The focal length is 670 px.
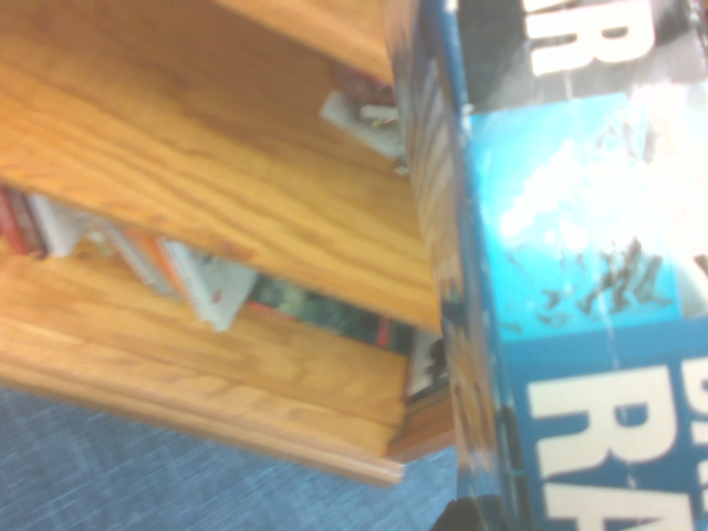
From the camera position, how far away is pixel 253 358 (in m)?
1.083

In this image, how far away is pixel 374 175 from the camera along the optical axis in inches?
33.54

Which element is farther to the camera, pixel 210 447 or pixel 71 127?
pixel 210 447

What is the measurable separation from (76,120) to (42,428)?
53.8 cm

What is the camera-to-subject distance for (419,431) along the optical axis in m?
1.089

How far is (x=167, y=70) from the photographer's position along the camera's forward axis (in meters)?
0.785

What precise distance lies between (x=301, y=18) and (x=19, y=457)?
849 mm

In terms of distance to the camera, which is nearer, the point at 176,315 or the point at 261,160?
the point at 261,160

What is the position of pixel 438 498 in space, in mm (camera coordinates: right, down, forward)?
(153, 442, 1244)

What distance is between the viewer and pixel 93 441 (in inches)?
40.96

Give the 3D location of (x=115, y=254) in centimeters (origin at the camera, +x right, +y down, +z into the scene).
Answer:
(-37.5, -0.6, 105.5)

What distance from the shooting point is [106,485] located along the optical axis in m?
1.025

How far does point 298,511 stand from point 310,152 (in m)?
0.633

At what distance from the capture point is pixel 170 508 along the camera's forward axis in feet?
3.443

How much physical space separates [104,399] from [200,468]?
0.195 meters

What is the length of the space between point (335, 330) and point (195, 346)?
0.239 m

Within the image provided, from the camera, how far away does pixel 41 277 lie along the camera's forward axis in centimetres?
99.9

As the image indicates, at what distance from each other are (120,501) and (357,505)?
395mm

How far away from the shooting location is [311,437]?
1.081 m

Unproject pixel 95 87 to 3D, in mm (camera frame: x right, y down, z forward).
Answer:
(-282, -186, 734)

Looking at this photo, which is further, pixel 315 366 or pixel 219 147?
pixel 315 366
